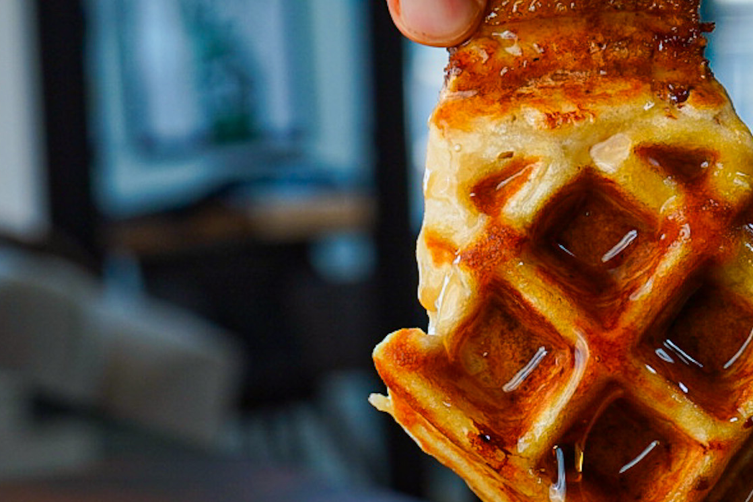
Q1. Tell me how wide the waffle square indentation at pixel [510, 365] is. Use a full sentence.
A1. The real-world width of the waffle square indentation at pixel [510, 365] is close to 18 mm.

Q2. Actual length of the waffle square indentation at pixel [510, 365], please. Use a full sentence.
A2. Along its longest axis, the waffle square indentation at pixel [510, 365] measures 25 mm.

